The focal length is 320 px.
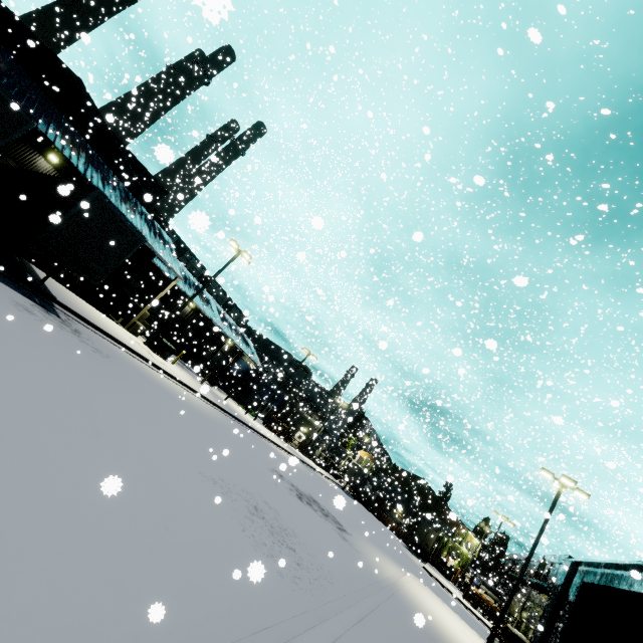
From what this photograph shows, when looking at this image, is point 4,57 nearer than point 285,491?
No

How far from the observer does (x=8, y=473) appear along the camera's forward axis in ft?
13.1

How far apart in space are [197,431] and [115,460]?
24.0ft

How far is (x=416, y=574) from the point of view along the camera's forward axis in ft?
86.0

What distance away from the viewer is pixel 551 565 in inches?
1586

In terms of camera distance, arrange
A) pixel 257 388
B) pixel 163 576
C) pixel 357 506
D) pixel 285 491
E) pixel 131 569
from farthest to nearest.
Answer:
1. pixel 257 388
2. pixel 357 506
3. pixel 285 491
4. pixel 163 576
5. pixel 131 569

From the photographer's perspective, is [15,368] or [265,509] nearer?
[15,368]

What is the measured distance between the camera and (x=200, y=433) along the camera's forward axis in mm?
13297

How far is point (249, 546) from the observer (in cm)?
735

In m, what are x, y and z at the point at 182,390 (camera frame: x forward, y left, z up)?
(19.50, 8.44, -4.17)

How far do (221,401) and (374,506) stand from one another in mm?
45575

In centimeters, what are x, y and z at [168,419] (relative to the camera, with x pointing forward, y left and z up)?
(1155, 550, -352)

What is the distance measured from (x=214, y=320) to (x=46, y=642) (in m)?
36.7

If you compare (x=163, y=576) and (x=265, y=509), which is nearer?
(x=163, y=576)

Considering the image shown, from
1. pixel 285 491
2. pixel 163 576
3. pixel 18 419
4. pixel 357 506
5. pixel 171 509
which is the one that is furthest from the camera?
pixel 357 506

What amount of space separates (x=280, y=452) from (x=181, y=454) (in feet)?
74.7

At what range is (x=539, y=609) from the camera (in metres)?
36.9

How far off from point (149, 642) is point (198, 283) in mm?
40773

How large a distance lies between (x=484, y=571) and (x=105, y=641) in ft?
322

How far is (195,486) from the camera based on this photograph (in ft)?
26.3

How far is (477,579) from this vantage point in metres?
46.1

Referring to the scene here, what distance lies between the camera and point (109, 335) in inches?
632

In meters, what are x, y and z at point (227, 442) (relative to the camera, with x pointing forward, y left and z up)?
(15.85, 4.63, -5.97)
